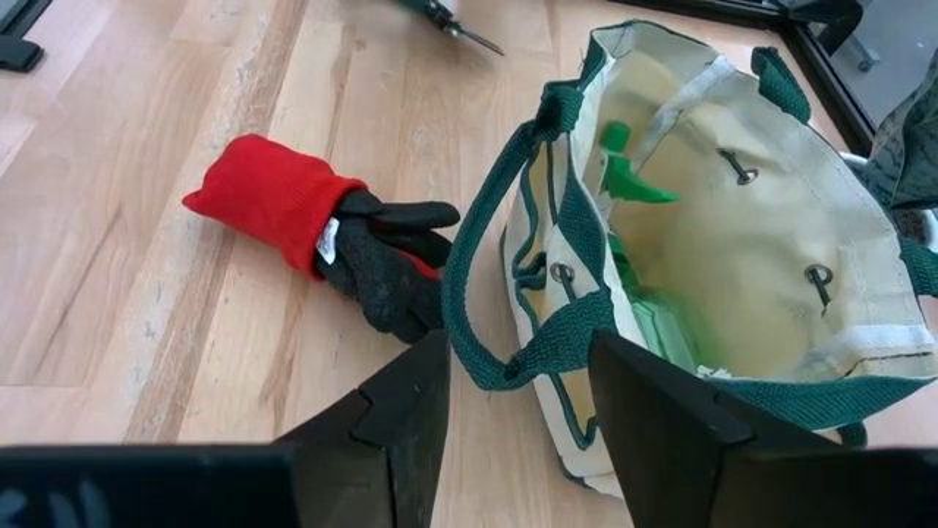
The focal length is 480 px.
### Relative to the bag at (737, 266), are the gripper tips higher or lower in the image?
lower

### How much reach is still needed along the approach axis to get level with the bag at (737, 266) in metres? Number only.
0.131

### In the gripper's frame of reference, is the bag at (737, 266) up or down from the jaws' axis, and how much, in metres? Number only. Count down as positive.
0.029

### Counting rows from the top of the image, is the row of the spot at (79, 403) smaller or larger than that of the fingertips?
larger

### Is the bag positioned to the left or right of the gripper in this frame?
right

